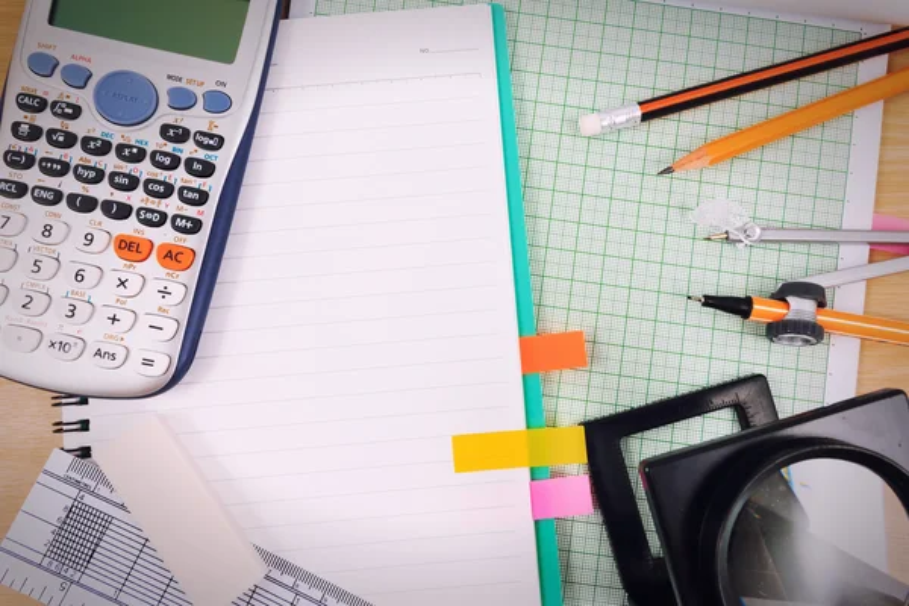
(1) Can you tell whether the round navigation pad is broader than 0.0085 meters?
Solution: yep
(2) how long is the thing, the yellow sticky tab near (518, 449)
A rough figure will do.
Solution: about 0.04 meters
(3) I'm curious how wide the notebook spiral binding is. A rough figure will do.
Solution: about 0.01 meters
(4) If I'm looking through this camera, how far away is the round navigation pad? A rough figure will do.
Solution: about 0.33 meters
(5) depth from camera for the pink sticky tab near (561, 497)
A rough figure will do.
Solution: about 0.34 meters
(6) How wide is the orange page marker, for grasping purposes? A rough figure will do.
Solution: about 0.01 meters
(7) I need the width of the yellow sticky tab near (518, 449). A rough figure will do.
Solution: about 0.01 meters
(8) Any idea how far the pink sticky tab near (561, 497) is from the yellow sticky tab near (518, 449)? A rough figure will do.
Solution: about 0.02 meters
